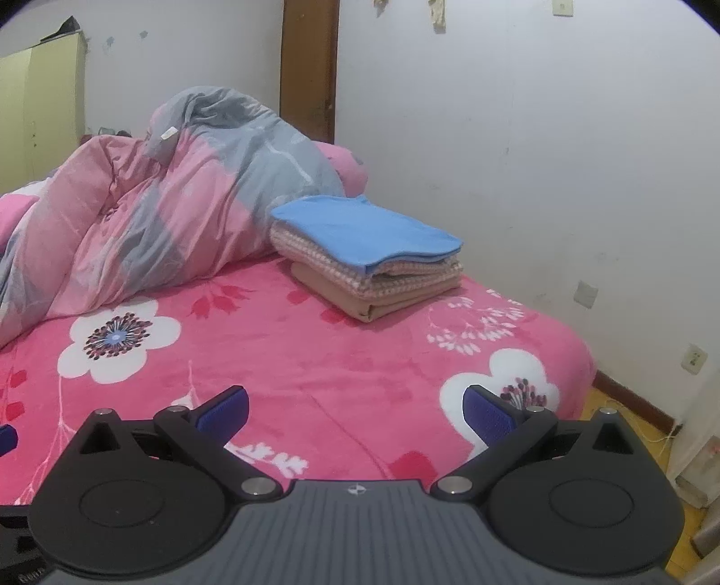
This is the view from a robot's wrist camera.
The 3D distance between the surface at (143,277) and the surface at (310,290) comes to 12.6 inches.
The surface at (572,208) sits 38.7 inches from the camera.
Of the surface at (143,277) and the surface at (462,189), nearest the camera position is the surface at (143,277).
In camera coordinates, the surface at (384,107) has a depth of 59.8 inches.
